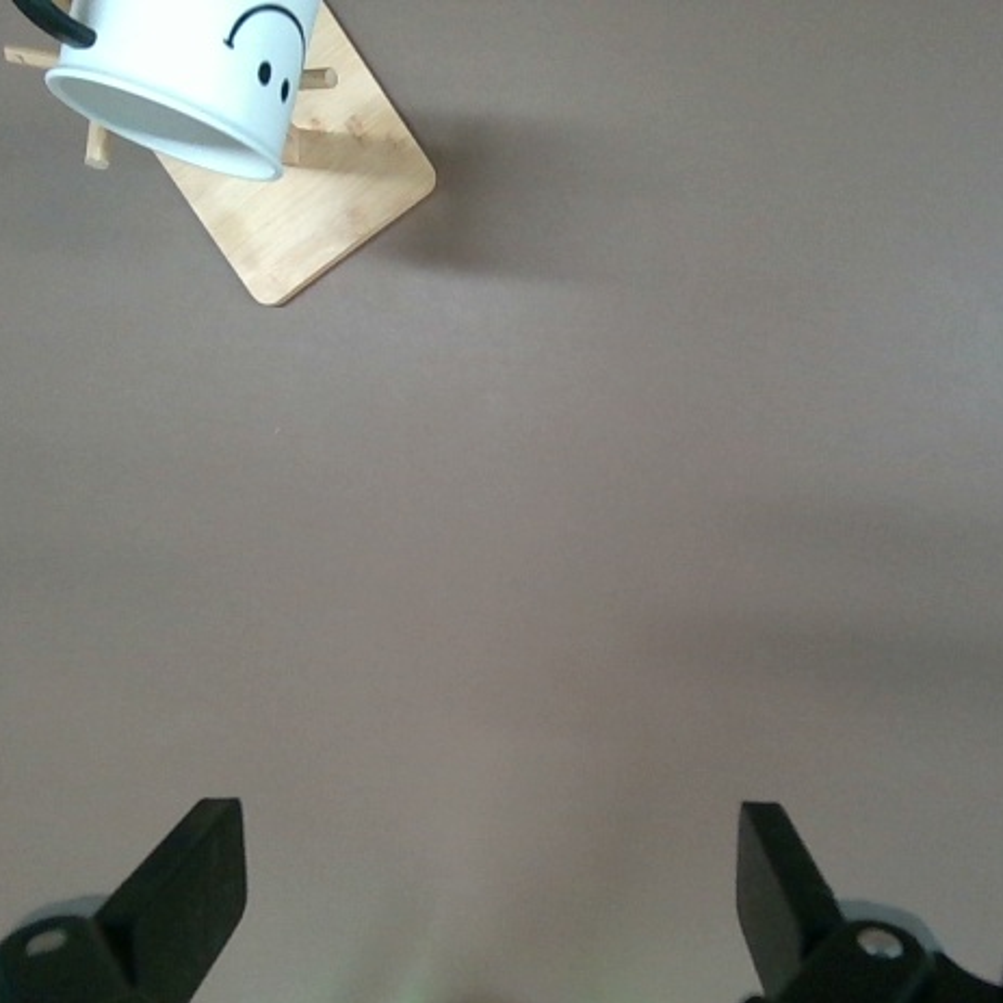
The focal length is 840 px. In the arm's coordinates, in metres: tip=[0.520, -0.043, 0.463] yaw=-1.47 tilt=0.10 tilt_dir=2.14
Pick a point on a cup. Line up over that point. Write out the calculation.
Cup: at (193, 81)
Going straight down, the gripper lands at: (587, 527)
Gap right in the picture ≈ -0.133 m
Gap up in the picture ≈ 0.212 m
Picture right, in the arm's axes = (cos(yaw), sin(yaw)) = (cos(-1.47), sin(-1.47)) = (0.101, -0.995)
Picture up, in the arm's axes = (-sin(yaw), cos(yaw)) = (0.995, 0.101)
Move = gap right * picture right + gap up * picture up = -0.133 * (0.101, -0.995) + 0.212 * (0.995, 0.101) = (0.198, 0.154) m
Goal = tip + move = (0.520, -0.043) + (0.198, 0.154) = (0.718, 0.111) m
Distance to move = sqrt(0.198^2 + 0.154^2) = 0.251 m
Lined up before the move (within 0.02 m)? 0.251 >= 0.02, so no
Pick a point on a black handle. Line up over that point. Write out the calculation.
Black handle: at (83, 37)
Going straight down, the gripper lands at: (587, 527)
Gap right in the picture ≈ -0.169 m
Gap up in the picture ≈ 0.226 m
Picture right, in the arm's axes = (cos(yaw), sin(yaw)) = (cos(-1.47), sin(-1.47)) = (0.101, -0.995)
Picture up, in the arm's axes = (-sin(yaw), cos(yaw)) = (0.995, 0.101)
Move = gap right * picture right + gap up * picture up = -0.169 * (0.101, -0.995) + 0.226 * (0.995, 0.101) = (0.208, 0.191) m
Goal = tip + move = (0.520, -0.043) + (0.208, 0.191) = (0.728, 0.148) m
Distance to move = sqrt(0.208^2 + 0.191^2) = 0.282 m
Lined up before the move (within 0.02 m)? 0.282 >= 0.02, so no
